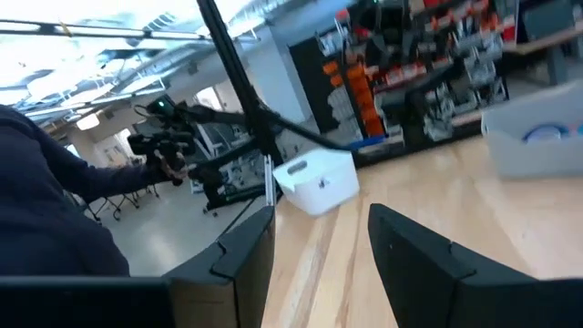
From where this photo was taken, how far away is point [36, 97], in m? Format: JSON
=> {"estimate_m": 4.156}
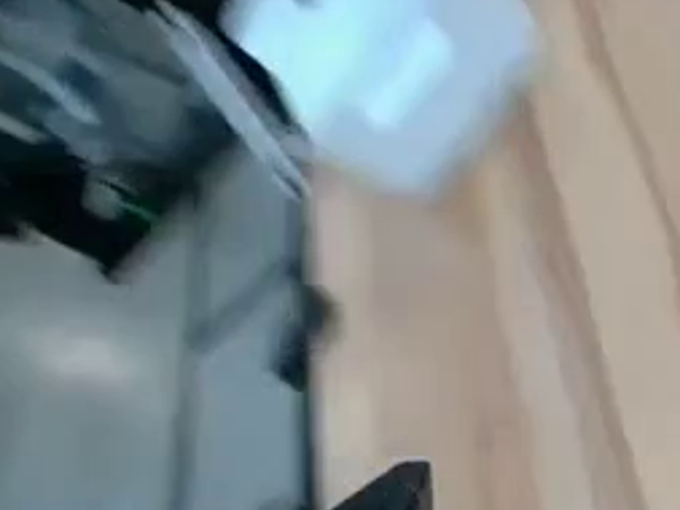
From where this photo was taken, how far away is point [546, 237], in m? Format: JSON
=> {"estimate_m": 0.394}
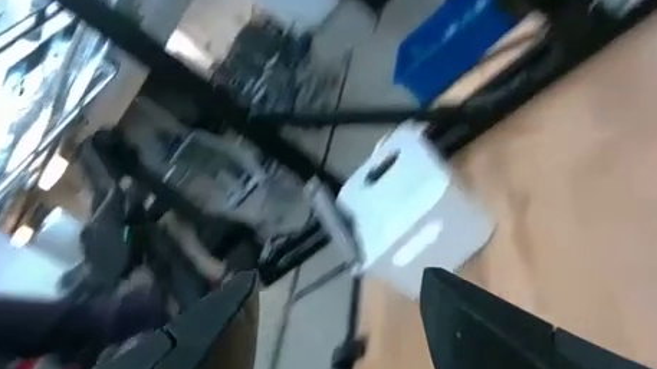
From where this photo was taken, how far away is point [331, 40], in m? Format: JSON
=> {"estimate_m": 4.457}
